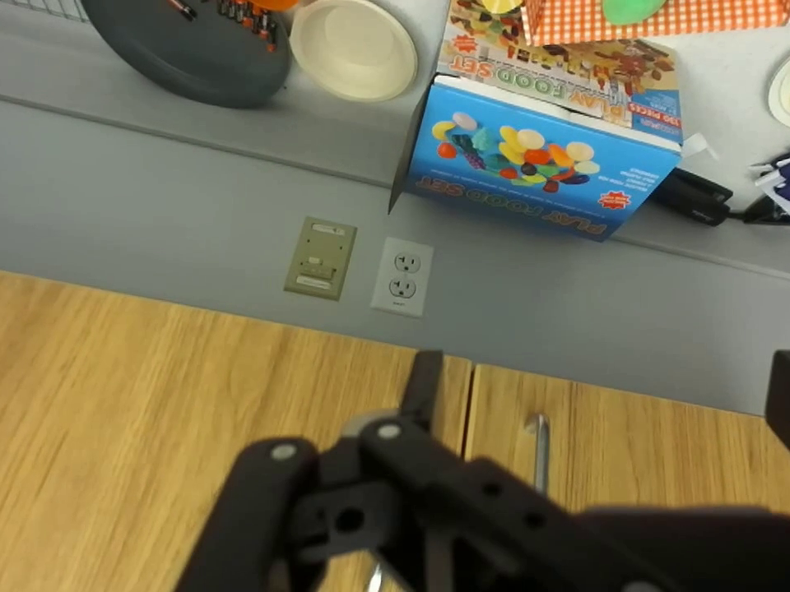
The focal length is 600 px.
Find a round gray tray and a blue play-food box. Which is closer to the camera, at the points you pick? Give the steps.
Round gray tray: pixel (202, 56), depth: about 80.3 cm
Blue play-food box: pixel (524, 159), depth: about 68.1 cm
Compare the depths: 68.1 < 80.3
Closer to the camera: blue play-food box
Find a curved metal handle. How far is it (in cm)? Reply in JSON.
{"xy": [538, 426], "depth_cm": 37.7}
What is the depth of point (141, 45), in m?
0.789
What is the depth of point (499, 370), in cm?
39.0
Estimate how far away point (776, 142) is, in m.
0.836
